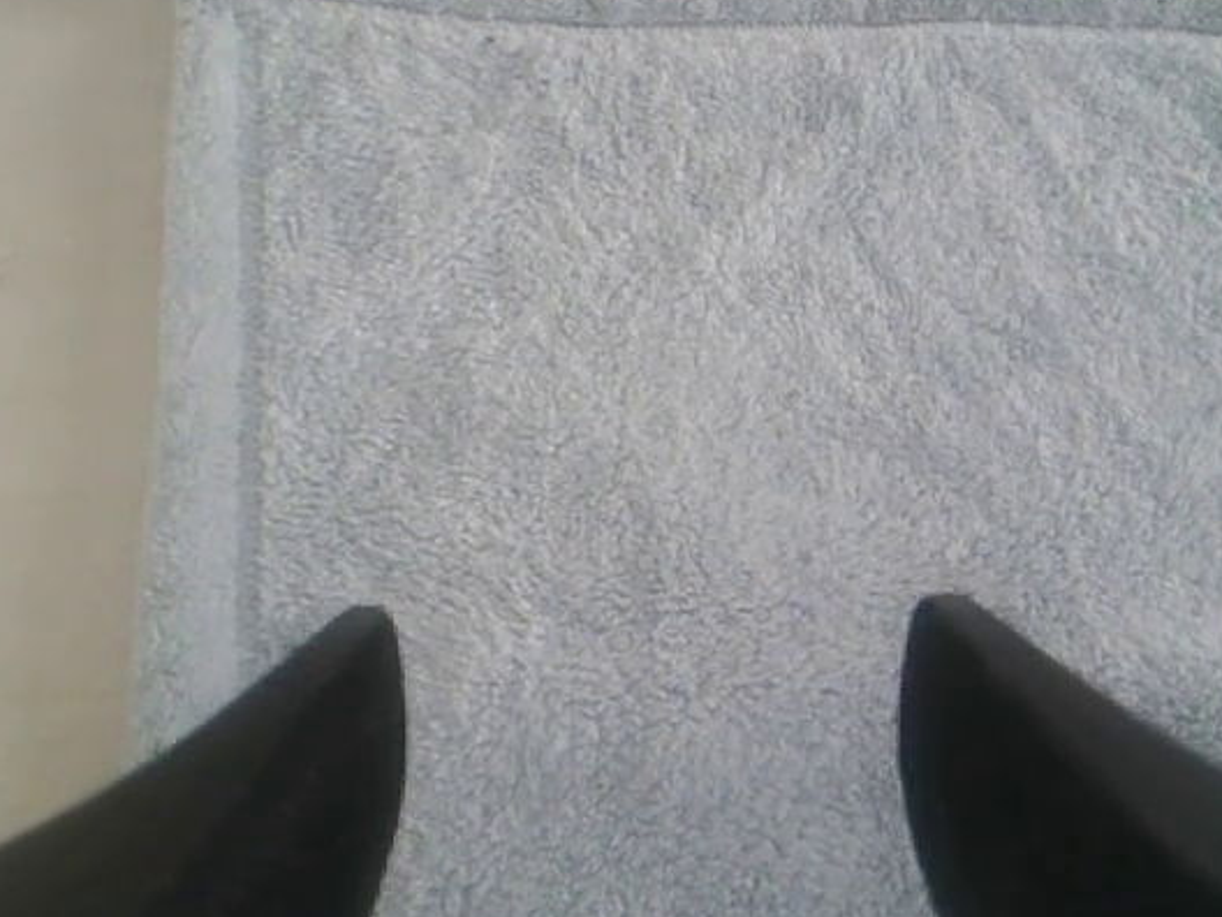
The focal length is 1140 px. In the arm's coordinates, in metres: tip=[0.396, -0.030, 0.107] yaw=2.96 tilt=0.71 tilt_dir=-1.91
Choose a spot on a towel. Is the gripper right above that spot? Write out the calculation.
Towel: at (644, 323)
Where the gripper would land: (580, 785)
Error right in the image: about 0.013 m
Error up in the image: about 0.108 m
Image right, in the arm's axes = (cos(yaw), sin(yaw)) = (cos(2.96), sin(2.96)) = (-0.984, 0.181)
Image up, in the arm's axes = (-sin(yaw), cos(yaw)) = (-0.181, -0.984)
Move = error right * image right + error up * image up = 0.013 * (-0.984, 0.181) + 0.108 * (-0.181, -0.984) = (-0.032, -0.104) m
Goal = tip + move = (0.396, -0.030) + (-0.032, -0.104) = (0.364, -0.134) m
Distance to move = sqrt((-0.032)^2 + (-0.104)^2) = 0.109 m
Lined up (within 0.02 m)? 0.109 >= 0.02, so no
